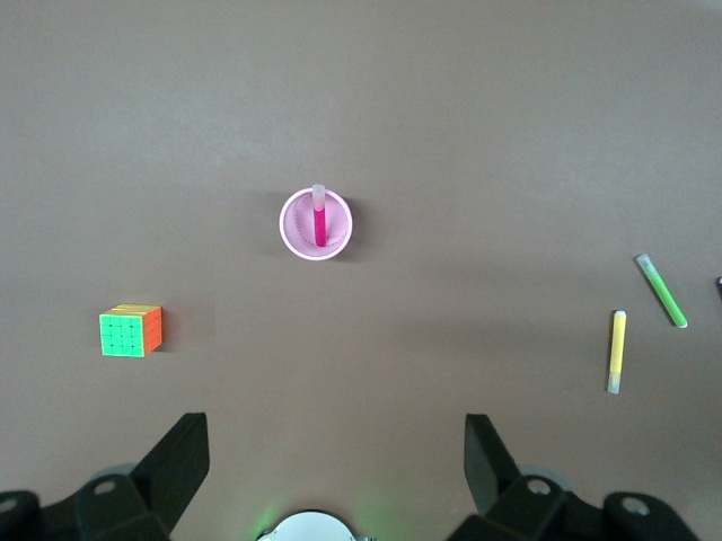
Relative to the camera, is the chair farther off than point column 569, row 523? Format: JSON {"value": null}
Guess how far point column 355, row 401 is from the lens. In inches, please. Format: JSON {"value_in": 27}
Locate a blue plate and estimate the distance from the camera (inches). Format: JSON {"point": null, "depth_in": null}
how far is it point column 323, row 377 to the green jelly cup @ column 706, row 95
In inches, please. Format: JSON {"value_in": null}
